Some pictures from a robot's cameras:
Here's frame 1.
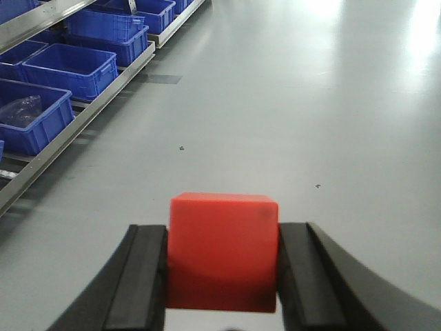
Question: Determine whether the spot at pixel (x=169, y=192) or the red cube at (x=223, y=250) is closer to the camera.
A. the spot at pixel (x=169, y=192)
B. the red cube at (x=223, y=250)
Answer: B

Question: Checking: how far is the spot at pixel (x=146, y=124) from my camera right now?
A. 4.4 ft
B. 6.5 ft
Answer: B

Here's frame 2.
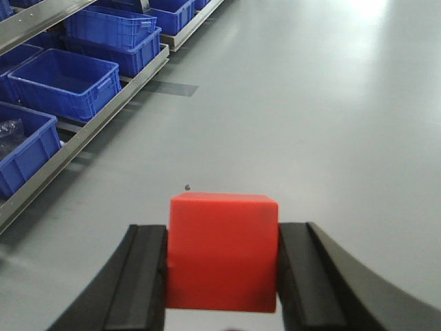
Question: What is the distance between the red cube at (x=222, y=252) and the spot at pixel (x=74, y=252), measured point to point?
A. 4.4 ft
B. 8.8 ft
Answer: A

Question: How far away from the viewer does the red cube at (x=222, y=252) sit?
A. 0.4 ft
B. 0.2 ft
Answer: A

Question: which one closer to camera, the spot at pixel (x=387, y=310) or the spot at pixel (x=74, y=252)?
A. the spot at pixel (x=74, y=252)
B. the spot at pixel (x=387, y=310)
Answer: B

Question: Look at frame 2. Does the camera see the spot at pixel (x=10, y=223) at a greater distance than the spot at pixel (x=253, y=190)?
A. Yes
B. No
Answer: B

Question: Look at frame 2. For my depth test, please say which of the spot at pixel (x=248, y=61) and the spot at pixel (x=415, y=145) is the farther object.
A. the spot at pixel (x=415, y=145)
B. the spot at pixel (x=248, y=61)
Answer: B

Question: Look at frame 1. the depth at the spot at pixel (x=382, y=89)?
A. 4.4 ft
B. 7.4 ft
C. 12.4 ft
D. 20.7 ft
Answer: B

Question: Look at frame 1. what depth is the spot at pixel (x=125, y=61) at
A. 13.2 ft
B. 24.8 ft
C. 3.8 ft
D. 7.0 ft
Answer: D

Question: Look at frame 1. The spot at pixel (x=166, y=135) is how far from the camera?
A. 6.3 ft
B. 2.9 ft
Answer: A

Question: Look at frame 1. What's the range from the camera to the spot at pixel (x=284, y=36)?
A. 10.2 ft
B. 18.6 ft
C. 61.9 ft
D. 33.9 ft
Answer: A

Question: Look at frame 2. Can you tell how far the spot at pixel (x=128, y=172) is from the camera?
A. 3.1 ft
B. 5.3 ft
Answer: B

